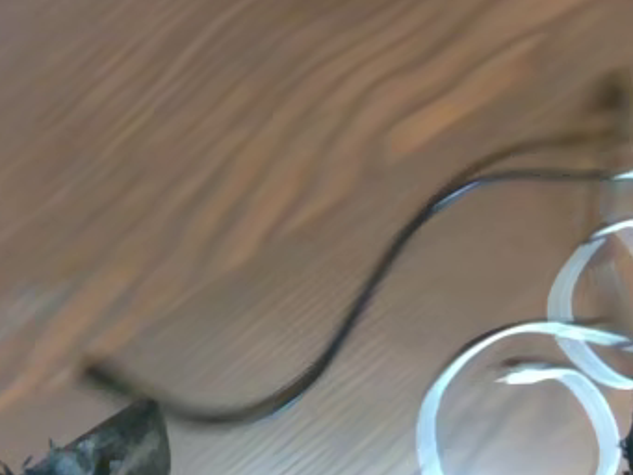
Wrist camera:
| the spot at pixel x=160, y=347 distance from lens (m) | 0.34 |
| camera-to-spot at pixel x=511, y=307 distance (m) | 0.34 |
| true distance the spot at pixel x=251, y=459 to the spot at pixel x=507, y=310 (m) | 0.17 |
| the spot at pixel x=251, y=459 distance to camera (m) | 0.34 |
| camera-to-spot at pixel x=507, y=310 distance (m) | 0.34 |
